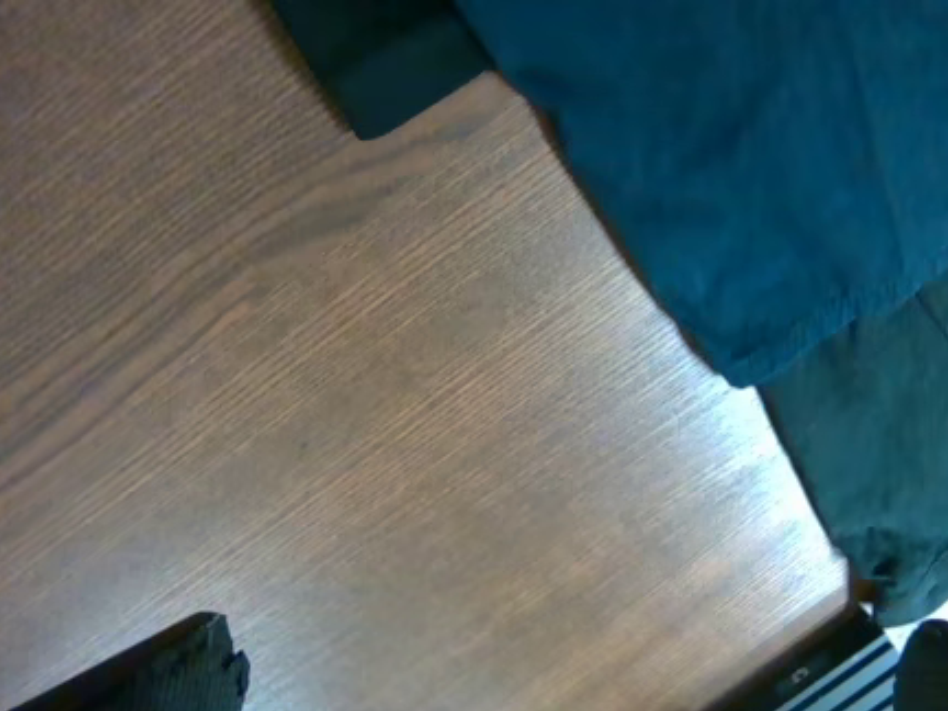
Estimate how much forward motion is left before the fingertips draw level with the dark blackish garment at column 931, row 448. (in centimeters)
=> 22.8
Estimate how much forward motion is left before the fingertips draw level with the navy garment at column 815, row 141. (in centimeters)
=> 20.3
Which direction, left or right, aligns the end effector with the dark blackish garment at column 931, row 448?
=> right
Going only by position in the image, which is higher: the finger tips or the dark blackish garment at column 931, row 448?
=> the dark blackish garment at column 931, row 448
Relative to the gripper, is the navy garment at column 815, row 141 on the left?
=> nope
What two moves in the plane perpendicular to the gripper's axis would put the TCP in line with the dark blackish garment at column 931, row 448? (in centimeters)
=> 17.3 right and 9.4 down
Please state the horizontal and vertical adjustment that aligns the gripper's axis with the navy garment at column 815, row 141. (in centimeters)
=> 9.0 right and 4.7 up
